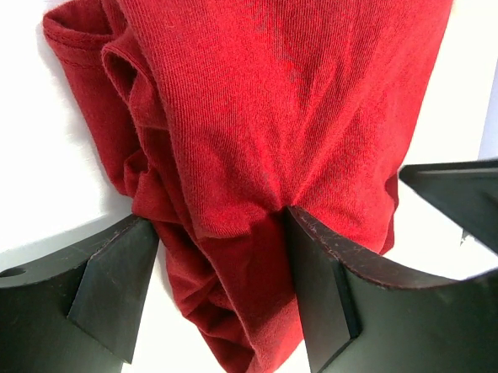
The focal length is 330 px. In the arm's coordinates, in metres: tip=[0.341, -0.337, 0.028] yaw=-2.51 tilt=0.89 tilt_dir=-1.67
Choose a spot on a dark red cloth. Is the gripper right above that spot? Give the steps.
Dark red cloth: at (242, 94)
Going straight down, the gripper lands at: (217, 211)
Offset right in the picture: about -0.015 m (measured parallel to the ground, though from here the point appears right of the landing spot)
Offset up in the picture: about 0.053 m
Picture right, in the arm's axes = (cos(yaw), sin(yaw)) = (cos(-2.51), sin(-2.51)) = (-0.807, -0.590)
Picture up, in the arm's axes = (-sin(yaw), cos(yaw)) = (0.590, -0.807)
Move = offset right * picture right + offset up * picture up = -0.015 * (-0.807, -0.590) + 0.053 * (0.590, -0.807) = (0.043, -0.034) m
New position = tip + move = (0.341, -0.337) + (0.043, -0.034) = (0.384, -0.371) m
Length of the move = sqrt(0.043^2 + (-0.034)^2) = 0.055 m
Lined up (within 0.02 m)? 0.055 >= 0.02, so no
